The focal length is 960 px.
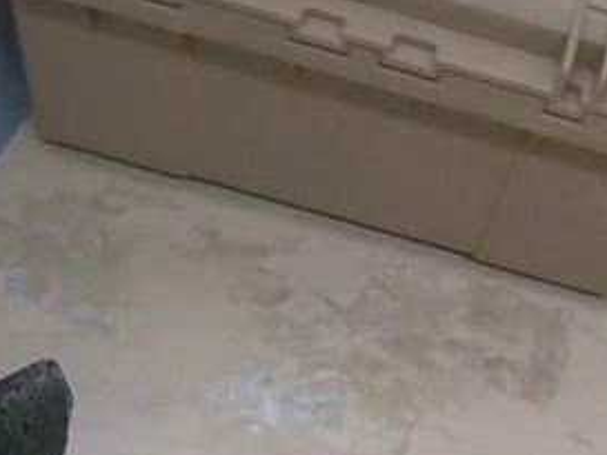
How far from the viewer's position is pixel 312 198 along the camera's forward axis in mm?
630

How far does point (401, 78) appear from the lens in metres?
0.50

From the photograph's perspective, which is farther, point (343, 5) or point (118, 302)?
point (118, 302)

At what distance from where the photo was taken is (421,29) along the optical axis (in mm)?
491

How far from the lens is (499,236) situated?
606 mm

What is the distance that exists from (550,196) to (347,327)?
0.15 m

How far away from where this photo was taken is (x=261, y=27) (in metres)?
0.50

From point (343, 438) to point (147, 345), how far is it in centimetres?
12.7

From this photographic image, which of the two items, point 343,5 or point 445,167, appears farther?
point 445,167

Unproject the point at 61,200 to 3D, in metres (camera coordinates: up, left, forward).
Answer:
(0.017, 0.153, 0.634)

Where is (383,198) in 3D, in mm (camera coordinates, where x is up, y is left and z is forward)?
(19, -52, 609)

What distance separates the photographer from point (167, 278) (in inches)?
23.79

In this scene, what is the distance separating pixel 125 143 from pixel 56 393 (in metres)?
0.51

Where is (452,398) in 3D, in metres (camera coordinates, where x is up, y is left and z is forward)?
(-0.103, -0.091, 0.572)

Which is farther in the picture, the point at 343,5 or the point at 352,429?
the point at 352,429

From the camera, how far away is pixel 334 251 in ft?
2.08

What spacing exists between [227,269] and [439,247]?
0.469ft

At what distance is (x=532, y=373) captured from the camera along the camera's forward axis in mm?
590

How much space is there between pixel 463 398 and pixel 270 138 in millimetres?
198

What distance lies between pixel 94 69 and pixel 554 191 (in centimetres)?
28.4

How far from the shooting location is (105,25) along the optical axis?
1.801ft
